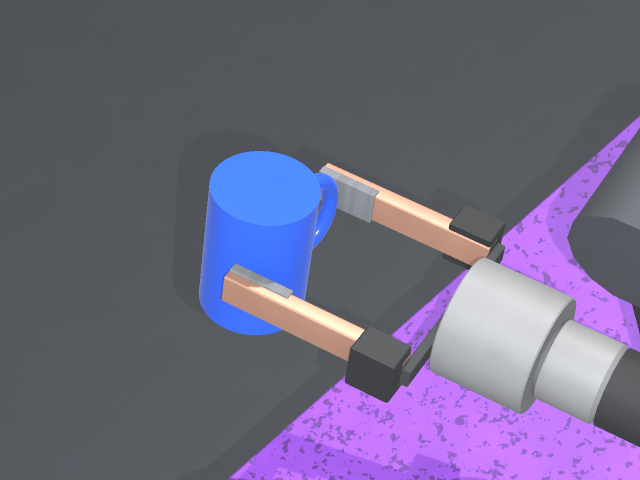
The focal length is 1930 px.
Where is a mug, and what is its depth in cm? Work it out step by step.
Location: (262, 229)
Edge pixels: (206, 224), (310, 261)
Apparent size = sqrt((310 - 206)**2 + (261 - 224)**2) = 110 px
Actual size ~ 6.7 cm
Distance from the camera = focal length * actual size / apparent size = 1930 * 6.7 / 110 = 117.6 cm
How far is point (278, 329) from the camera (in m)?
1.17
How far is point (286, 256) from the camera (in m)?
1.12
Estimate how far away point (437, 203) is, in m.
2.23
